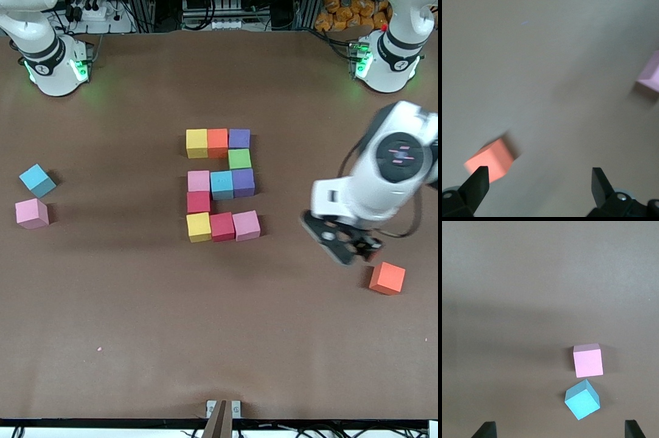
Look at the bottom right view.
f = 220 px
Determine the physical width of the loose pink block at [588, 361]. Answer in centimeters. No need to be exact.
6 centimeters
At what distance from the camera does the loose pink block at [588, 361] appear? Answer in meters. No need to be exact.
0.48 meters
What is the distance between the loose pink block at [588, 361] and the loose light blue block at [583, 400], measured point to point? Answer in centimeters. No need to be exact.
10 centimeters
